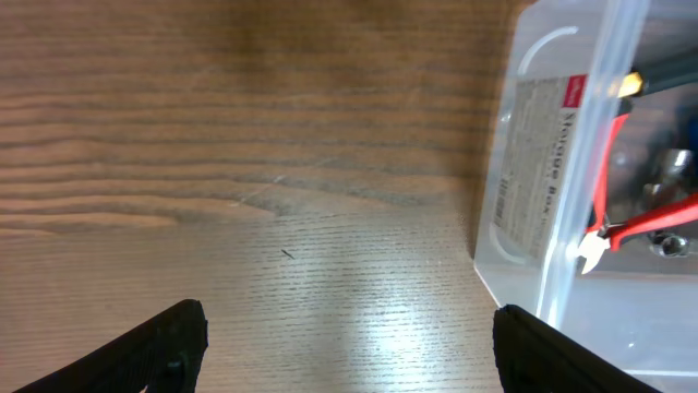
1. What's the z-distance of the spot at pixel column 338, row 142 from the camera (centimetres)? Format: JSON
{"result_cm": 21.0}
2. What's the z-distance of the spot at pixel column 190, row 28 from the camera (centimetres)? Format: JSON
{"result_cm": 18.9}
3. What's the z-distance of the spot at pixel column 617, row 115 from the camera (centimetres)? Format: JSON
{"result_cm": 19.8}
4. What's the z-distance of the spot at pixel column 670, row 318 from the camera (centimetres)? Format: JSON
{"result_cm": 25.8}
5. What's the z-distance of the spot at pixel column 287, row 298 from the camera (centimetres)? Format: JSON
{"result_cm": 23.5}
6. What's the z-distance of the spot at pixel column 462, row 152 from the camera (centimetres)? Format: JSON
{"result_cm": 21.6}
